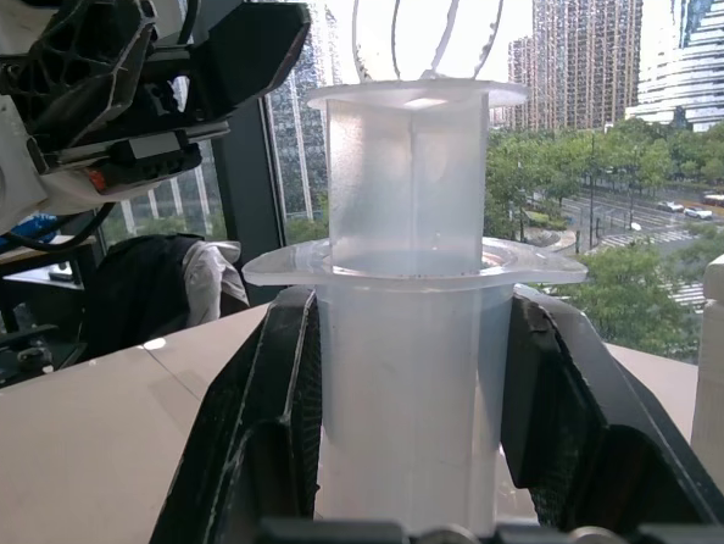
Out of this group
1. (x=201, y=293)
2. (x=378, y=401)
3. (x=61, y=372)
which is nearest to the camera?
(x=378, y=401)

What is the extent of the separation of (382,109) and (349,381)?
0.047 metres

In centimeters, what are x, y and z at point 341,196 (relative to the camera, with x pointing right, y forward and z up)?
(-0.4, 8.8, 1.4)

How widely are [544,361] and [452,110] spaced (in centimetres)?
4.2

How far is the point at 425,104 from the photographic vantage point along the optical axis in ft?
0.259

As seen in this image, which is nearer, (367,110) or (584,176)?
(367,110)

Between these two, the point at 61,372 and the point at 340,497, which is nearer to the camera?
the point at 340,497

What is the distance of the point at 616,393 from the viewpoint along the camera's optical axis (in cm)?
6.2

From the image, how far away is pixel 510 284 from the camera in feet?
0.275

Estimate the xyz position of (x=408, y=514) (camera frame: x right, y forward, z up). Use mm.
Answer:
(9, 89, -45)

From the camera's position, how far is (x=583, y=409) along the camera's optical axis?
0.201ft

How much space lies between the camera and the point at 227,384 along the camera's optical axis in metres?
0.066

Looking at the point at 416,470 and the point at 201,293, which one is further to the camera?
the point at 201,293

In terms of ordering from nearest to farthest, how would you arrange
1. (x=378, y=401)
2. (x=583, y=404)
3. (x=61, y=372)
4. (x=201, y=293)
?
(x=583, y=404)
(x=378, y=401)
(x=61, y=372)
(x=201, y=293)

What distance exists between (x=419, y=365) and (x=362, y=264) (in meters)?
0.020

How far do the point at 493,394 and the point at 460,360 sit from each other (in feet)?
0.033

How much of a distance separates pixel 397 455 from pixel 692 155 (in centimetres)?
78.9

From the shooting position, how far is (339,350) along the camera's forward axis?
8.5 centimetres

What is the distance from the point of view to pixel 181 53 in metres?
0.182

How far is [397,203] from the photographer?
8.3 cm

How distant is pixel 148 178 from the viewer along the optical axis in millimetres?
177

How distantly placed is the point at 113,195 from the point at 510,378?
0.170 metres

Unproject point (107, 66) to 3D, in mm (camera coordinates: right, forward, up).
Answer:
(-62, 115, 50)
